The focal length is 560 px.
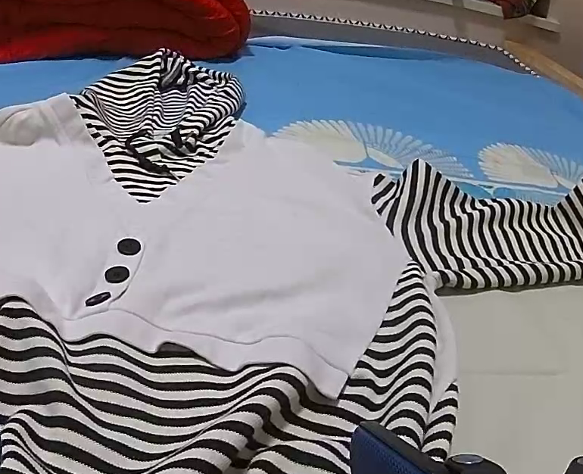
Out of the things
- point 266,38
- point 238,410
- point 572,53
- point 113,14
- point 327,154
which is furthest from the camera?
point 572,53

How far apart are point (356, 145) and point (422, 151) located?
96mm

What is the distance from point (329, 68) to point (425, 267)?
67.4 cm

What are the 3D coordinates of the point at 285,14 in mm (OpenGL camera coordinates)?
(2, 618, -1490)

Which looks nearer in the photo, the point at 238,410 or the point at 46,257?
the point at 238,410

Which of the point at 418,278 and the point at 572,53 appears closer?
the point at 418,278

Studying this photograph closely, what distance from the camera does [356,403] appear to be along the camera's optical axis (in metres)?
0.37

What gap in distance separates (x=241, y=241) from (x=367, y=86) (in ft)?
1.96

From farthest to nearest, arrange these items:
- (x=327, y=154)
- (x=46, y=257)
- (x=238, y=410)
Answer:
(x=327, y=154) > (x=46, y=257) > (x=238, y=410)

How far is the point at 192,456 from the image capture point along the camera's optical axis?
0.944 feet

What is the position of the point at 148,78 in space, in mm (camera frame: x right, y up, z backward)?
(-220, 257, -859)

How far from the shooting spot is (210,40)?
105.6 centimetres

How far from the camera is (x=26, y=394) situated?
1.050 ft

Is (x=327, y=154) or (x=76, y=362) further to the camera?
(x=327, y=154)

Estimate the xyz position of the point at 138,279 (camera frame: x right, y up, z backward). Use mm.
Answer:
(-126, -34, -454)

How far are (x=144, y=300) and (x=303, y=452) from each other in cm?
18.4

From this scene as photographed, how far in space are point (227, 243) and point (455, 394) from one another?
0.822 ft

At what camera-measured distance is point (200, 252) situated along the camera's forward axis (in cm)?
49.8

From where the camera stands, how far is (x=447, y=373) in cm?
38.2

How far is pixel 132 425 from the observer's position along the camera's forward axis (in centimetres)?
32.6

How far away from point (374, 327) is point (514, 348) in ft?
0.41

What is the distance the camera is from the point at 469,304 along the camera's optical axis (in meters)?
0.49

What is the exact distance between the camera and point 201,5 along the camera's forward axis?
1.00 m
